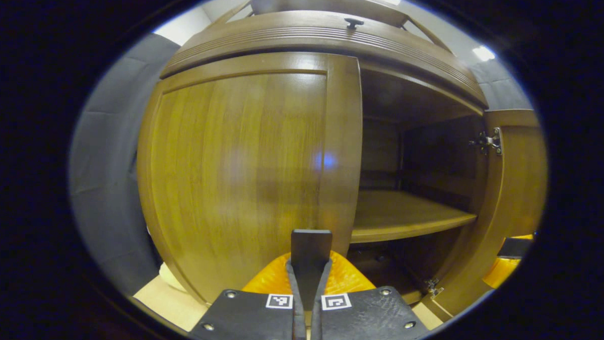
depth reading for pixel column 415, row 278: 26.3 centimetres
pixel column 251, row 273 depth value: 15.1 centimetres
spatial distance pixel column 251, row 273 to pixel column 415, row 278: 45.2 centimetres
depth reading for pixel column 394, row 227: 19.0 centimetres
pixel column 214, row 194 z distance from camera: 14.4 centimetres
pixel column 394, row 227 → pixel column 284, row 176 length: 18.0 centimetres
